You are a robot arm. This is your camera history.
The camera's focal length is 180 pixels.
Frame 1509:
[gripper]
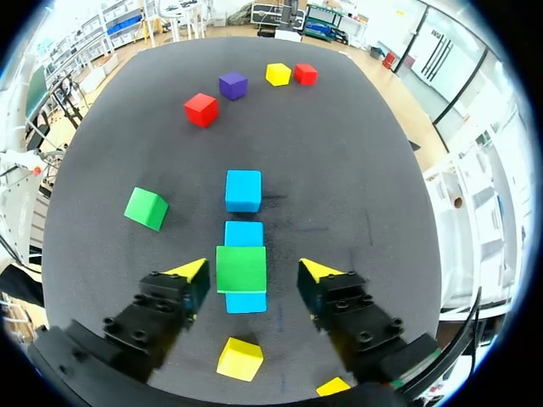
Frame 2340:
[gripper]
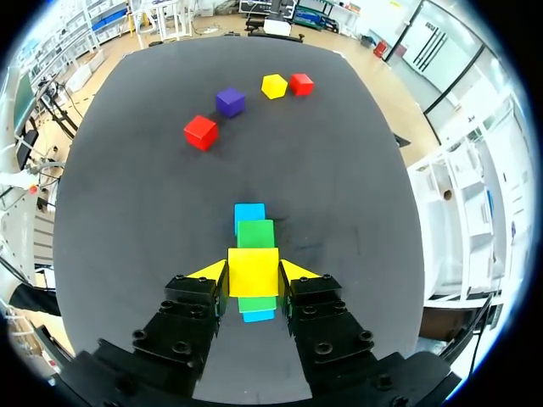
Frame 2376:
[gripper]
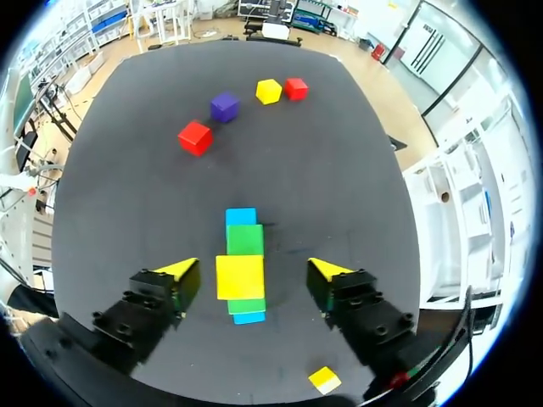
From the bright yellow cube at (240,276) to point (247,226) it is 4.9 cm.
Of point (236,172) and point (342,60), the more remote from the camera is point (342,60).
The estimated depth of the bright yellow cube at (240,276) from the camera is 10.8 cm.
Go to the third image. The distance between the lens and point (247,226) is 14.8 cm.
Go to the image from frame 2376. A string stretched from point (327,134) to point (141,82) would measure 39.8 cm.
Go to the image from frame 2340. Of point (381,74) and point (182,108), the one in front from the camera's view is point (182,108).
